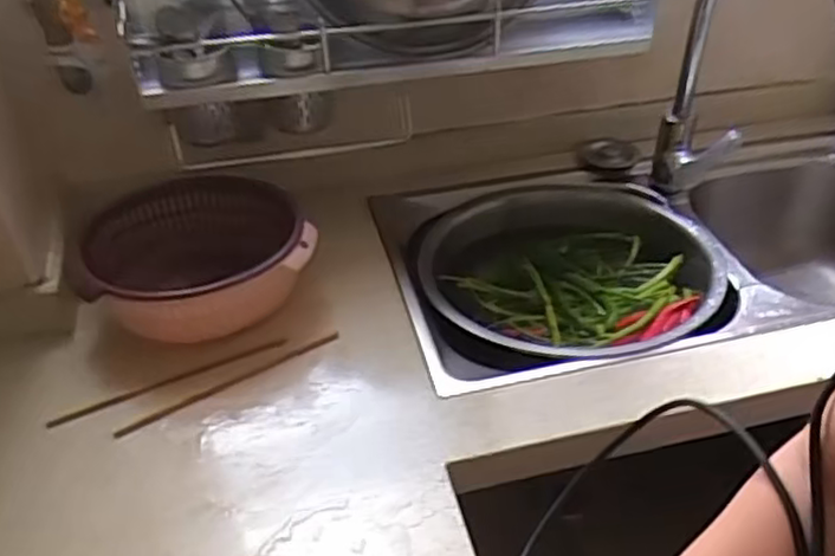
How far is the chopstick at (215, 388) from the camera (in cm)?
79.0
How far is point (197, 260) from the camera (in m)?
0.830
